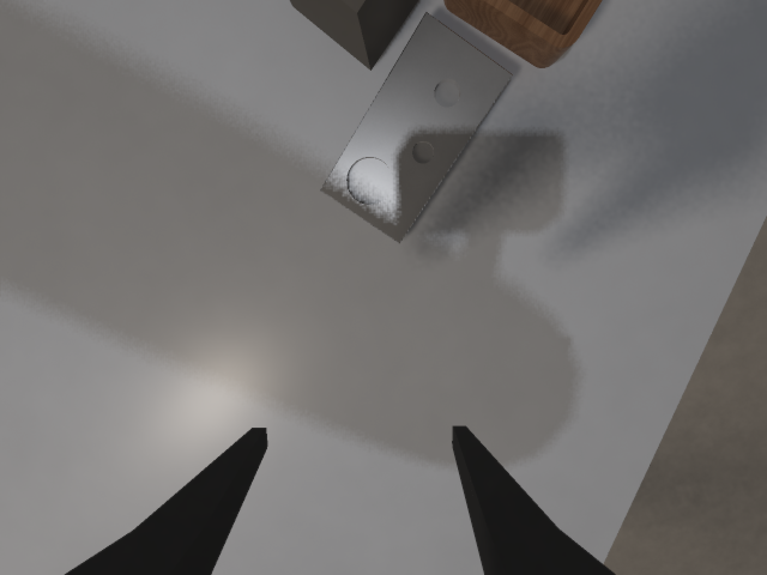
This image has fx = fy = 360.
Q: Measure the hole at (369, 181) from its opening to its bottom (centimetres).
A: 0.4 cm
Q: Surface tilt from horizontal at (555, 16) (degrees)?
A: 0°
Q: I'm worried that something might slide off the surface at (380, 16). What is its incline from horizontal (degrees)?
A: 90°
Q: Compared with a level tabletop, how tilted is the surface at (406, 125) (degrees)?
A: 0°
